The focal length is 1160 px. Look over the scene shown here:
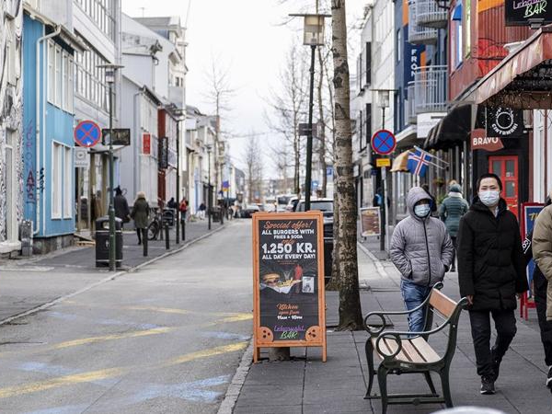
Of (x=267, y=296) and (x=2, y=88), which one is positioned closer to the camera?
(x=267, y=296)

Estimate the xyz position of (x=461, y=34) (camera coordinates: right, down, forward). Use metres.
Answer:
(5.06, -4.71, 31.64)

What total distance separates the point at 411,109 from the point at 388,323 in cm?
2885

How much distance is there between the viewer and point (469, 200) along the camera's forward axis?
3547 cm

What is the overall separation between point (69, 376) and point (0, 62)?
19.9 m

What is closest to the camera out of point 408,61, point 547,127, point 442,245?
point 442,245

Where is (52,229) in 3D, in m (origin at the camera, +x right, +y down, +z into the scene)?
(-6.76, 0.68, 35.19)

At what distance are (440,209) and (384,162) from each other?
723cm

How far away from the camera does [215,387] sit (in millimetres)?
10417

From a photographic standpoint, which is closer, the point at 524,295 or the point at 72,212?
the point at 524,295

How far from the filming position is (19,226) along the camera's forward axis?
31.6m

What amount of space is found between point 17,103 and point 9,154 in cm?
154

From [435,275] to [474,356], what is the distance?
1.37 meters

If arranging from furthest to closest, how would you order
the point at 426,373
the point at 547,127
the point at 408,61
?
the point at 408,61, the point at 547,127, the point at 426,373

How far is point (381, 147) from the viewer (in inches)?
1117

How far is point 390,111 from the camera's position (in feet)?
199

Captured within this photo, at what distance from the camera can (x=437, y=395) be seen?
28.3 feet

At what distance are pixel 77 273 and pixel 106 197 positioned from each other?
86.4ft

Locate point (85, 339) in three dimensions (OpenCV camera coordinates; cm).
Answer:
(-234, 162, 1422)

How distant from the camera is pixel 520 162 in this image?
108 feet

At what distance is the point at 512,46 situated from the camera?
21117mm

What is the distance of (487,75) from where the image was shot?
514 inches
